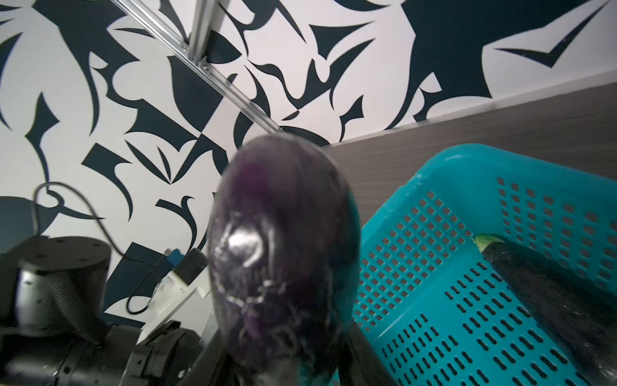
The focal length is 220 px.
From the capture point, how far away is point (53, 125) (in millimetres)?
477

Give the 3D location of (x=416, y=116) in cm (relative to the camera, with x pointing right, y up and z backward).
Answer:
(22.9, 14.1, -41.4)

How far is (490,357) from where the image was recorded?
0.196 m

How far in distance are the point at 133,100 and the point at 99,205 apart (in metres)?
0.255

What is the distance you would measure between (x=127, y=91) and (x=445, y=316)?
0.754 meters

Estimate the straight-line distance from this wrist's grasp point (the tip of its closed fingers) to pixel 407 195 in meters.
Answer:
0.173

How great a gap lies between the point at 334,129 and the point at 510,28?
361 millimetres

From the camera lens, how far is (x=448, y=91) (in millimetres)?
346

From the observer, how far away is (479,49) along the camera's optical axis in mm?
284

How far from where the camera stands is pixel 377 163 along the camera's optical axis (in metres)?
0.436

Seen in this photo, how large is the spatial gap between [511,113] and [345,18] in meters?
0.265

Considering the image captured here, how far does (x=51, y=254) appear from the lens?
0.179 meters

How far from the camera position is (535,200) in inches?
6.25

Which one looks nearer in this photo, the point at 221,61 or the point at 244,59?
the point at 244,59

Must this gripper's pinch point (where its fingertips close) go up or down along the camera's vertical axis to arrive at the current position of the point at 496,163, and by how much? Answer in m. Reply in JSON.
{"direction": "up", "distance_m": 0.074}

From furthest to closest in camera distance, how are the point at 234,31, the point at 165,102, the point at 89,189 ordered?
the point at 165,102 > the point at 89,189 > the point at 234,31

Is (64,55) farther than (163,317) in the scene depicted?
Yes

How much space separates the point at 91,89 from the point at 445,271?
769mm

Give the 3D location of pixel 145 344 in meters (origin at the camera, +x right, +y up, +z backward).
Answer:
(-0.135, -0.124, -0.192)

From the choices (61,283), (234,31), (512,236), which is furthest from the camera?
(234,31)

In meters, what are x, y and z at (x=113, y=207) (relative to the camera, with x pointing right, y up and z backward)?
(-0.454, -0.030, -0.535)

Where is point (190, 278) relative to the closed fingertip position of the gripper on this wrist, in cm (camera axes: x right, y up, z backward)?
(-11.5, -3.3, -13.6)

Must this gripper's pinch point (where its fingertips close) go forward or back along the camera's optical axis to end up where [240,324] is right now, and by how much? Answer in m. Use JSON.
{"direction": "back", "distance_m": 0.041}

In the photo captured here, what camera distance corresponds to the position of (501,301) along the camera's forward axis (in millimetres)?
207

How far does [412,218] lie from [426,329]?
119 mm

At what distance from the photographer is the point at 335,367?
0.065 meters

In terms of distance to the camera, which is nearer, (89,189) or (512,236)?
(512,236)
